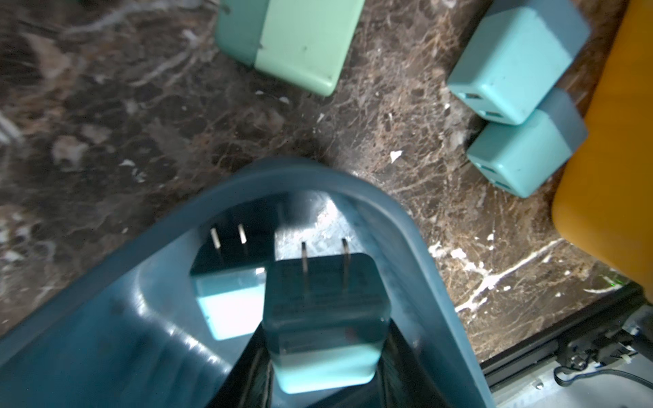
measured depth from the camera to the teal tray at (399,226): 3 inches
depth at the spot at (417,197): 6 inches
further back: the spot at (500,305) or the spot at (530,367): the spot at (530,367)
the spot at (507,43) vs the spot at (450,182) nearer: the spot at (507,43)
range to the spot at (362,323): 3 inches
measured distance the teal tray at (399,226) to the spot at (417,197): 3 inches
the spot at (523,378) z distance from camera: 11 inches
